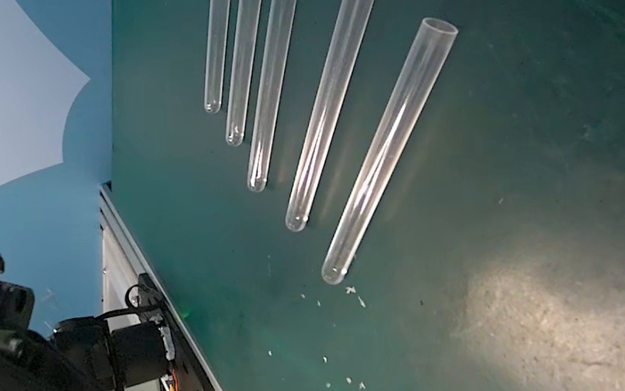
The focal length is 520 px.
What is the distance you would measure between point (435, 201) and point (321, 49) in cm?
11.0

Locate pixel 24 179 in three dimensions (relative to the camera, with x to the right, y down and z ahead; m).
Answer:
(-0.417, -0.024, 0.681)

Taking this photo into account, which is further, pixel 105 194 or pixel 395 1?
pixel 105 194

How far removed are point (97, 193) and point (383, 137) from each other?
1.959 ft

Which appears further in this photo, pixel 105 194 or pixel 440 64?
pixel 105 194

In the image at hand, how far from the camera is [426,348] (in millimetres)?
276

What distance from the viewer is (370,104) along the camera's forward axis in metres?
0.288

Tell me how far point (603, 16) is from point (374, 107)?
0.349 ft

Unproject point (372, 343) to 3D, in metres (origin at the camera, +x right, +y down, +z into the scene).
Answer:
(0.031, 0.079, 0.307)

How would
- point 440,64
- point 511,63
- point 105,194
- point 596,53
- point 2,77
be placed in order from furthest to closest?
point 105,194
point 2,77
point 440,64
point 511,63
point 596,53

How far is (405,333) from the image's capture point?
11.28 inches

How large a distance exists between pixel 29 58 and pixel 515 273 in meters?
0.617

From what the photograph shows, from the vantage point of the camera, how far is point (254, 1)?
0.361 m

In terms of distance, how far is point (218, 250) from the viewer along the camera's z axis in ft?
1.480

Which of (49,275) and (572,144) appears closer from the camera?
(572,144)

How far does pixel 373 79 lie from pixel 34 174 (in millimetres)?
590

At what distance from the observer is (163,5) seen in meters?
0.491

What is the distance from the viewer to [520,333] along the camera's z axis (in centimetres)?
23.6

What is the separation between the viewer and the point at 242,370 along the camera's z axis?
440 millimetres

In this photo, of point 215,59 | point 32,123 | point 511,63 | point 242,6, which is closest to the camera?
point 511,63

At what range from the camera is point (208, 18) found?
42.0 cm

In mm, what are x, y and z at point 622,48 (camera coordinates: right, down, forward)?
(97, -44, 198)

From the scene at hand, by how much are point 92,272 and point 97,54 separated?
349 millimetres
